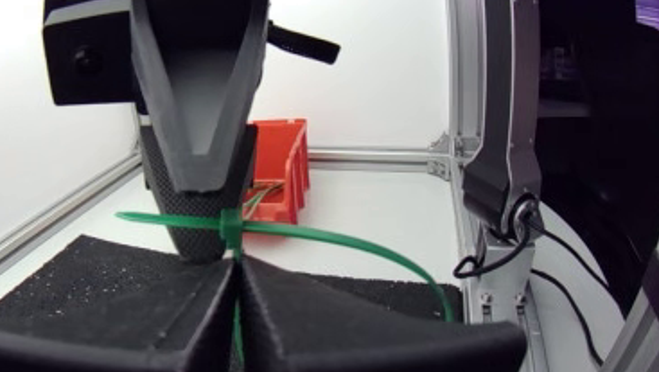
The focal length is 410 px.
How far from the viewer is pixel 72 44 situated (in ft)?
0.47

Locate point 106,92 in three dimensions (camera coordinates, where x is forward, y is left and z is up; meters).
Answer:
(0.165, 0.102, 0.043)

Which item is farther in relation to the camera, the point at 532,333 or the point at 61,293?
the point at 61,293

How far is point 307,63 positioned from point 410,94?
0.21 meters

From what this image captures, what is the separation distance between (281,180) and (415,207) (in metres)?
0.25

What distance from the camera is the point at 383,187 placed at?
2.498 ft

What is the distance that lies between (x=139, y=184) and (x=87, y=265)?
330 millimetres

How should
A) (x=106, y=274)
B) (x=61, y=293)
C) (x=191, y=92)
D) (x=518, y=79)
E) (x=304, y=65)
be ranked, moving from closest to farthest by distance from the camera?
1. (x=191, y=92)
2. (x=518, y=79)
3. (x=61, y=293)
4. (x=106, y=274)
5. (x=304, y=65)

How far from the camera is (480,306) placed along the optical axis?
0.41 meters

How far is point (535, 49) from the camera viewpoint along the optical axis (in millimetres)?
344

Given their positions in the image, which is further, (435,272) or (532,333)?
(435,272)

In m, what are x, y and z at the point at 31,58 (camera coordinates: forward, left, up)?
(0.572, 0.536, 0.233)

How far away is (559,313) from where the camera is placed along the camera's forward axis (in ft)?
1.31

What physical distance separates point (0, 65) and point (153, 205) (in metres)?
0.40

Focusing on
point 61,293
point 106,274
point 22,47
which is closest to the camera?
point 61,293

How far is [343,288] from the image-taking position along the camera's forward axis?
486mm

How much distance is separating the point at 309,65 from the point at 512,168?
525mm

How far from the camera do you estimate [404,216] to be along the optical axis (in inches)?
25.84

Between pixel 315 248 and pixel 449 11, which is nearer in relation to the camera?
pixel 315 248

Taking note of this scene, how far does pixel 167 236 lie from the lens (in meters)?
0.62

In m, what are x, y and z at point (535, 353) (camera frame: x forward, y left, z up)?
(0.342, -0.211, -0.163)

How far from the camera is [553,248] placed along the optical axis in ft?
1.72

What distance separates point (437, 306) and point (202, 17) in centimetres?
41.2
